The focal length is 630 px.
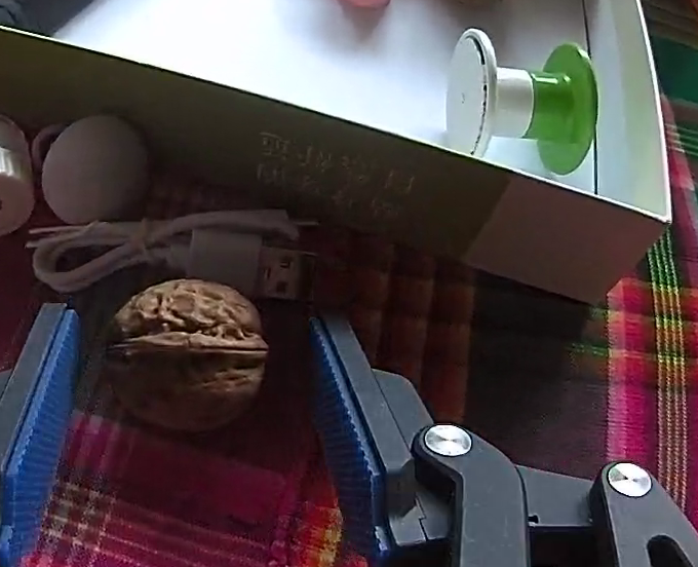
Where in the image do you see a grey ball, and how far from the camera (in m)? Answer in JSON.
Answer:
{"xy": [95, 166], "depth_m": 0.122}

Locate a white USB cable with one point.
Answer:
[181,250]

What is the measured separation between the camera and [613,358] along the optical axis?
0.468 feet

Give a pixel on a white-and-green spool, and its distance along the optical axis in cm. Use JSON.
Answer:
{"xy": [519, 100], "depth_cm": 14.0}

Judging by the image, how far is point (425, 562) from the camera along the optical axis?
0.077 metres

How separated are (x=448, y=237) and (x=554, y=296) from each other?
3.2 cm

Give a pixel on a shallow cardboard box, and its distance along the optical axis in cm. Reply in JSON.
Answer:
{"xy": [191, 89], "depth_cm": 11.8}

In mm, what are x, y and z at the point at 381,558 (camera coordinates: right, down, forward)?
(6, 35, 75)

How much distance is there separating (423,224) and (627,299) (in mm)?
60

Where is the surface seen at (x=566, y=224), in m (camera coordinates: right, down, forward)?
(0.046, -0.010, 0.127)

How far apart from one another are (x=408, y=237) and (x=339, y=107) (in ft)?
0.146

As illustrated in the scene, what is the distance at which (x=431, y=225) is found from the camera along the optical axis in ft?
0.452

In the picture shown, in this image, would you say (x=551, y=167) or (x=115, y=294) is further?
(x=551, y=167)

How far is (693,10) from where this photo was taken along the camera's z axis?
0.227m

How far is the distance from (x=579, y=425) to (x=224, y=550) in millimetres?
79

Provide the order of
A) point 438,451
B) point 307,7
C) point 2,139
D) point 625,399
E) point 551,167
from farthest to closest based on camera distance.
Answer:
point 307,7 → point 551,167 → point 625,399 → point 2,139 → point 438,451

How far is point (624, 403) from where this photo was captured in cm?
13.8

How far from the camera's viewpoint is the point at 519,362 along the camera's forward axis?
0.139 metres

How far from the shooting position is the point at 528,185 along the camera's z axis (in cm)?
12.0

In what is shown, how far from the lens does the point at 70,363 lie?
105 mm
